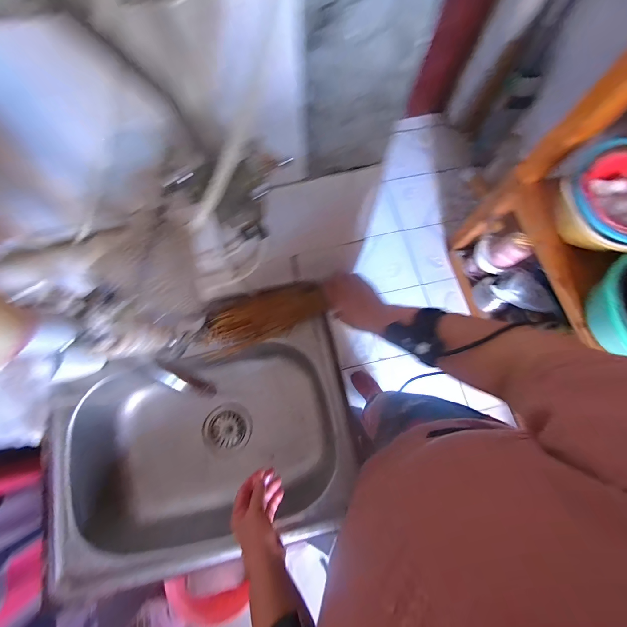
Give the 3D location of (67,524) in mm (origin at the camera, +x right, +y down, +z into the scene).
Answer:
(-403, 346, 471)

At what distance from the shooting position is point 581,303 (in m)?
0.808

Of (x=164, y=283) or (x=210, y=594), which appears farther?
(x=210, y=594)

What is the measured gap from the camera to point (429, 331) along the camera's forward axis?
369 millimetres

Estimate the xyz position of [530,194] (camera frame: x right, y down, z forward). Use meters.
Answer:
(0.644, -0.351, 0.851)

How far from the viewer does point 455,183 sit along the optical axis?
140.8 centimetres

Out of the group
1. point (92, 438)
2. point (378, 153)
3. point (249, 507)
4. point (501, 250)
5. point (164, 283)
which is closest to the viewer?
point (164, 283)

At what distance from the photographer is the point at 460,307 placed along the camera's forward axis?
4.149 feet

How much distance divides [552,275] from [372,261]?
637 millimetres

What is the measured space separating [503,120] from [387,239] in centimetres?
74.3

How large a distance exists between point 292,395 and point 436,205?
127.5 centimetres

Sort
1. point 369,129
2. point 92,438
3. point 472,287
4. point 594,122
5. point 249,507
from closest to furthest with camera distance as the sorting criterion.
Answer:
point 369,129 < point 249,507 < point 92,438 < point 594,122 < point 472,287

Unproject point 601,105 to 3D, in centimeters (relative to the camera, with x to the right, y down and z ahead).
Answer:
(70.9, -51.2, 70.5)

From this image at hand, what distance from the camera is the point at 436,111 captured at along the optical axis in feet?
4.971

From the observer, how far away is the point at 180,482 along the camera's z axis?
63.5 centimetres

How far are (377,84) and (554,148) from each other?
93.9 centimetres

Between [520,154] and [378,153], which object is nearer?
[378,153]

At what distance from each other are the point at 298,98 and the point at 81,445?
66.0 centimetres

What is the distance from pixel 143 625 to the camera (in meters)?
0.868

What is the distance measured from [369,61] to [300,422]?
60.7cm

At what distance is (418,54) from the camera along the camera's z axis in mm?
202

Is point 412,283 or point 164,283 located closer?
point 164,283

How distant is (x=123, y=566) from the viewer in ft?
1.638
